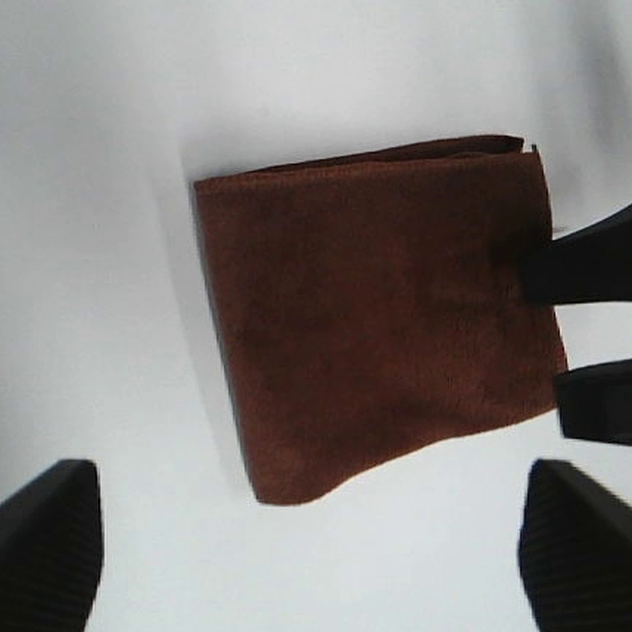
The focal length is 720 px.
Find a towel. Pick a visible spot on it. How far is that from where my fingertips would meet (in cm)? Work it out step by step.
Where the fingertips would meet: at (313, 512), depth ≈ 12.1 cm
Towel: at (383, 311), depth ≈ 30.2 cm
Forward = object depth - fingertip depth = 30.2 - 12.1 = 18.1 cm
Right of the fingertips ≈ 2.9 cm
Down from the fingertips ≈ -3.6 cm
Distance = √(forward² + right² + down²) = √(18.1² + 2.9² + (-3.6)²) = 18.7 cm
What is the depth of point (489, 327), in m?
0.32
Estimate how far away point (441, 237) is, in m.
0.31
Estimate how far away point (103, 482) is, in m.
0.28
